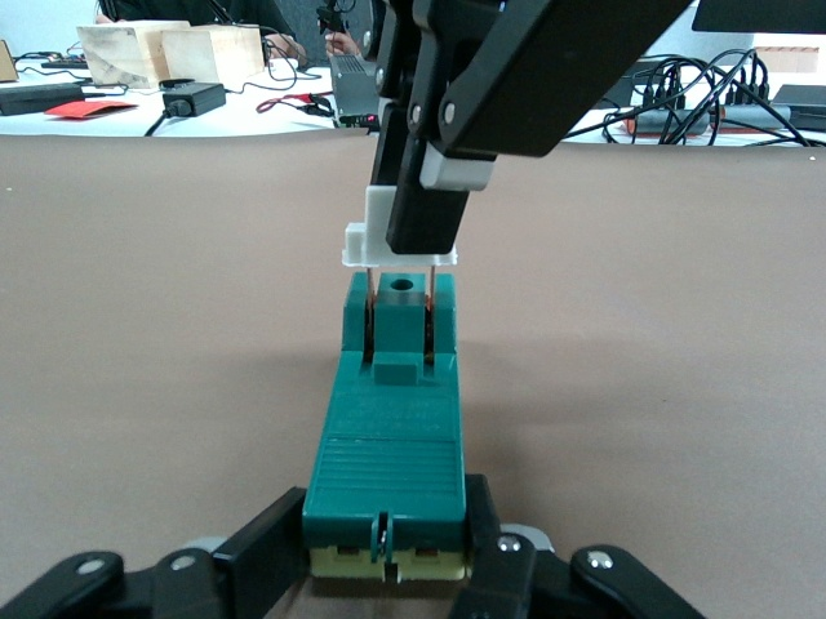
[request] Compute the up-down displacement of the switch at [387, 453] from the gripper's pointing axis in the gripper's own frame.
[reply] 26 millimetres up.
[request] Relative to the gripper, how far over to the left or right is the switch at [387, 453]?
[reply] 2 millimetres to the right.
[request] Checking: how far is the switch at [387, 453] from my camera right now?
[reply] 140 millimetres.
